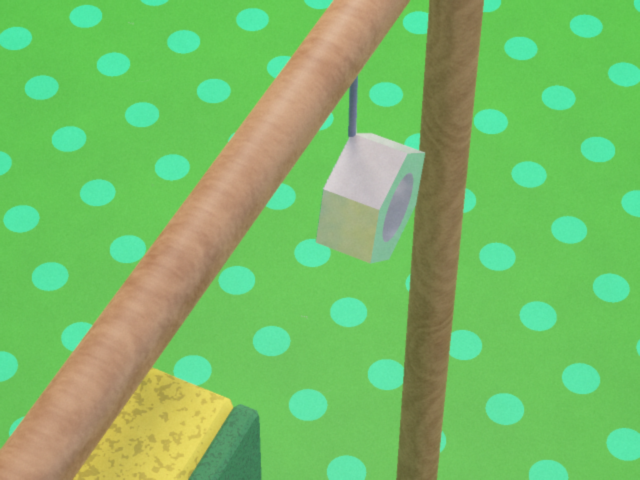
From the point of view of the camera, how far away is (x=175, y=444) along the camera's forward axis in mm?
446

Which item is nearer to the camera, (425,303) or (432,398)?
(425,303)

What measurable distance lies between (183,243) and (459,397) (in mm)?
578

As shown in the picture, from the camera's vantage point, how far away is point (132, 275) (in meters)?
0.447

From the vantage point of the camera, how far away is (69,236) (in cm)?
108.0

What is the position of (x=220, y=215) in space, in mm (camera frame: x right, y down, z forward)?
(-23, -6, 457)

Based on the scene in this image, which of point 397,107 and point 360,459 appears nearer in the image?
point 360,459

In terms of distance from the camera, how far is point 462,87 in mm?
604

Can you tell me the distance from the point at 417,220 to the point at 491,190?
17.73 inches

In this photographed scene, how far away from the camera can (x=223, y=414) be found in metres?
0.453

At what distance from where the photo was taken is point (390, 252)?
55.6 centimetres

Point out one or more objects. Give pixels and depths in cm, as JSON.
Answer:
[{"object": "nut", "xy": [369, 197], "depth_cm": 53.1}]

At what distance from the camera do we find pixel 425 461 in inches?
30.06

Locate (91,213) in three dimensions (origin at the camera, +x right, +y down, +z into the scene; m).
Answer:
(-0.127, -0.015, 1.091)

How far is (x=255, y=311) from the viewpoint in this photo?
104.8 centimetres

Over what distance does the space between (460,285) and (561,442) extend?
0.111 m

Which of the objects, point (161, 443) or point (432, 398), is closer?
point (161, 443)

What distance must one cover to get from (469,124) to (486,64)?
0.553 meters
